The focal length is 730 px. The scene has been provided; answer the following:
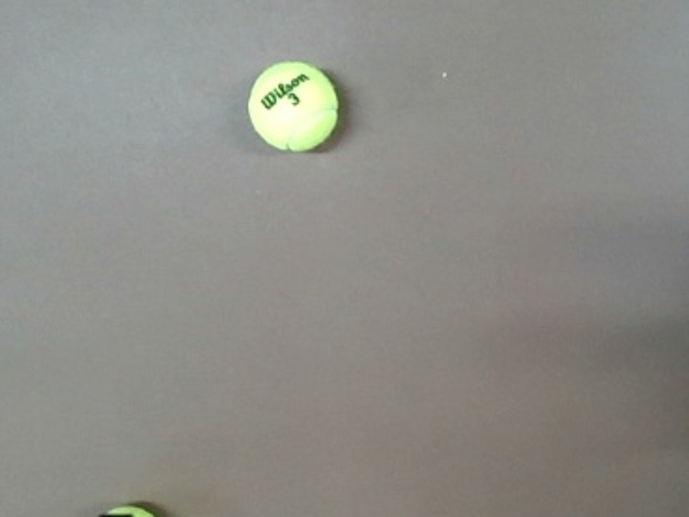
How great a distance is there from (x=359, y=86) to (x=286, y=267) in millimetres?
166

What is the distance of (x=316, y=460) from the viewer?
0.664 metres

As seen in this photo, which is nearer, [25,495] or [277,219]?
[277,219]

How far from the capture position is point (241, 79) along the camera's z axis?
24.28 inches

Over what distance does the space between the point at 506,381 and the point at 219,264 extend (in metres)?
0.274

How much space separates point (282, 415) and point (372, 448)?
8.7cm

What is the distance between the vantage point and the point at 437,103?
0.602 m

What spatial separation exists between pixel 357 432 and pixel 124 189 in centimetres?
29.7

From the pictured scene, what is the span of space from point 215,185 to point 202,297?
0.328ft

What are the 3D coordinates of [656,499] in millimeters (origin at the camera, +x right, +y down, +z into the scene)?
(285, 220, 633)

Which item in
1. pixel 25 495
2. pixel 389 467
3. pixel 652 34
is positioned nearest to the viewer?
pixel 652 34

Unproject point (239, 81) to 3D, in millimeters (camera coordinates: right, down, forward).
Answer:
(-86, -147, 617)

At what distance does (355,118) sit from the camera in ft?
2.005

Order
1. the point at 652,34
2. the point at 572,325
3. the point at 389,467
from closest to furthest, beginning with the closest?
the point at 652,34
the point at 572,325
the point at 389,467

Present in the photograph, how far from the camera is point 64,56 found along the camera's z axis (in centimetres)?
63.1

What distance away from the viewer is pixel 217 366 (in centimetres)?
66.0

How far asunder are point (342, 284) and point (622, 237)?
24.3cm

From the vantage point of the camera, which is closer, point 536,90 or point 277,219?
point 536,90

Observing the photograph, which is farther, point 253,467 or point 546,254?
point 253,467

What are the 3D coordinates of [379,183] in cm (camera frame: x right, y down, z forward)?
(3.1, -6.3, 61.8)

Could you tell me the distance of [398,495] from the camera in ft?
2.166

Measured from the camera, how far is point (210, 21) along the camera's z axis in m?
0.612

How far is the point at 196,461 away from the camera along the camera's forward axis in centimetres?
67.7
